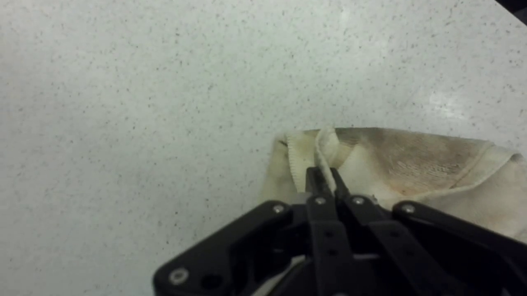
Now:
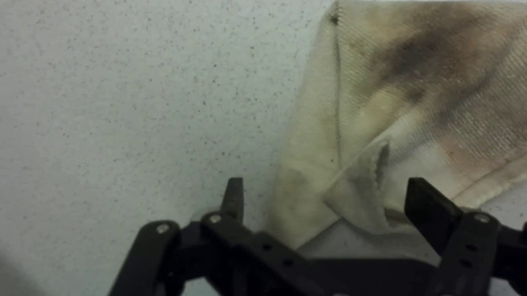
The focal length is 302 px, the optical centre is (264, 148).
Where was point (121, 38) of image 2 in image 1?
[95, 191]
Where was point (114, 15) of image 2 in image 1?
[89, 173]
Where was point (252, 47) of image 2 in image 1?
[206, 201]
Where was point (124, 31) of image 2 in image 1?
[97, 186]
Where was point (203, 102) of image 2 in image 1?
[166, 243]
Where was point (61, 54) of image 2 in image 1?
[39, 201]
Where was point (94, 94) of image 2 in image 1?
[68, 235]
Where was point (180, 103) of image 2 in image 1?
[147, 243]
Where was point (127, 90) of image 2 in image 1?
[98, 232]
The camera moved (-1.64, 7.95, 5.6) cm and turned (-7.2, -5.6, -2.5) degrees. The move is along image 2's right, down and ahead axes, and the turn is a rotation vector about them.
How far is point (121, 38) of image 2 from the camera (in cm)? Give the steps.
Match in image 1: (95, 191)
Lens distortion: small
Corrected for the turn = (95, 191) rotated by (7.2, 5.6, 2.5) degrees = (132, 145)
Parallax in y = 145 - 38 = 107 px
Pixels from centre = 145 - 148 = -3 px
Depth = (focal length * move down - pixels from centre * move ahead) / parallax = (302 * 7.95 - (-3) * 5.6) / 107 = (2400.9 - (-16.8)) / 107 = 2417.7 / 107 = 22.6 cm
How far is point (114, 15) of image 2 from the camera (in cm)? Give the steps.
Match in image 1: (89, 173)
Lens distortion: small
Corrected for the turn = (89, 173) rotated by (7.2, 5.6, 2.5) degrees = (127, 128)
Parallax in y = 128 - 15 = 113 px
Pixels from centre = 128 - 148 = -20 px
Depth = (focal length * move down - pixels from centre * move ahead) / parallax = (302 * 7.95 - (-20) * 5.6) / 113 = (2400.9 - (-112)) / 113 = 2512.9 / 113 = 22.2 cm
